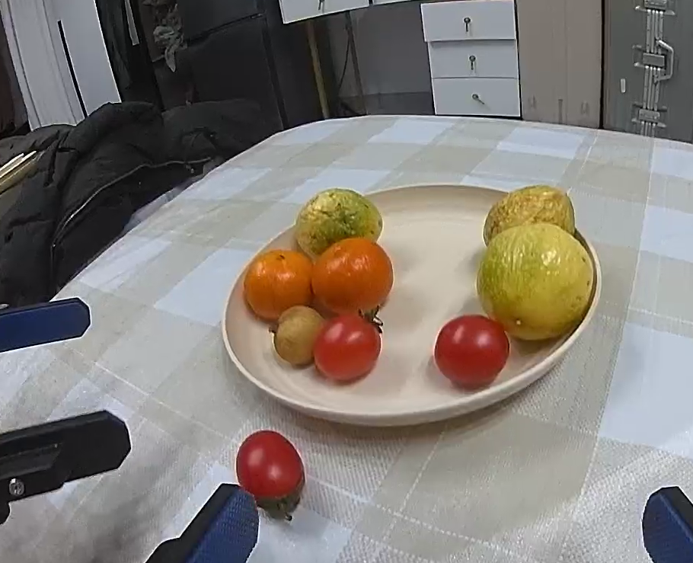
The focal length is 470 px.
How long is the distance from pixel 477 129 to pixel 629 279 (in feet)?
0.995

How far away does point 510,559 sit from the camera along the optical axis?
0.428 ft

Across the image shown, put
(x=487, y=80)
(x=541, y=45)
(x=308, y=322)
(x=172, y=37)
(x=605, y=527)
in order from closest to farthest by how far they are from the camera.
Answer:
(x=605, y=527) < (x=308, y=322) < (x=541, y=45) < (x=487, y=80) < (x=172, y=37)

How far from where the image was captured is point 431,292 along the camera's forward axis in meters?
0.255

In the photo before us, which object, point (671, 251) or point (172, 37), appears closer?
point (671, 251)

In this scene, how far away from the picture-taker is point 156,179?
0.804 meters

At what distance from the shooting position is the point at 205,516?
3.76 inches

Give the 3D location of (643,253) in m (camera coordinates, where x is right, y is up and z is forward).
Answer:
(0.182, 0.024, 0.250)

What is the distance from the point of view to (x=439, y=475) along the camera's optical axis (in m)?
0.166

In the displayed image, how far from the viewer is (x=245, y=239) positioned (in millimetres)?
373

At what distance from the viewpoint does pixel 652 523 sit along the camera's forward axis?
0.084 metres

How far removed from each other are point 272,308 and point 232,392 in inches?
1.92

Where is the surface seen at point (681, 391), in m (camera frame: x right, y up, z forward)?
(0.147, -0.045, 0.164)

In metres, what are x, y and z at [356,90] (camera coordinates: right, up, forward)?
(0.007, 0.991, 2.289)

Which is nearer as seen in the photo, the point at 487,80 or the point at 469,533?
the point at 469,533

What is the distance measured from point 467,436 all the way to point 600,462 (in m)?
0.056

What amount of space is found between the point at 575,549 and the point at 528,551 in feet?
0.056

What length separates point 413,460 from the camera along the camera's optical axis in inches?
6.87

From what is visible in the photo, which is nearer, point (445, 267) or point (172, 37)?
point (445, 267)

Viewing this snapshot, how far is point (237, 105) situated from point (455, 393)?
0.957 m

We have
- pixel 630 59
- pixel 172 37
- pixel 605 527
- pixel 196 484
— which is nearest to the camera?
pixel 605 527

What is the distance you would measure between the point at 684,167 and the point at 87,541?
1.722ft

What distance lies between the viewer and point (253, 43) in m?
1.899
